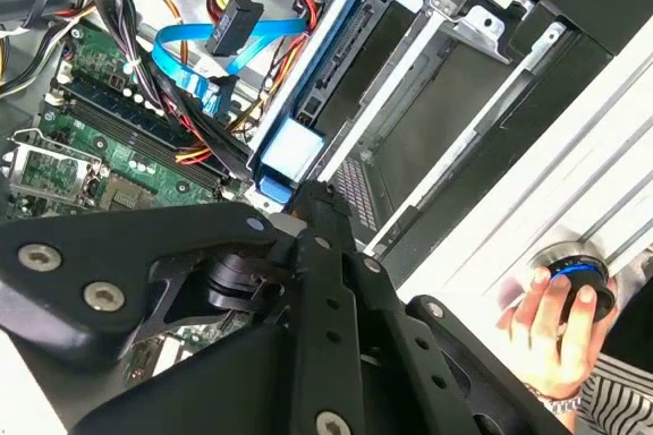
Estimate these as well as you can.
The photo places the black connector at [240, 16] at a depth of 17 cm.
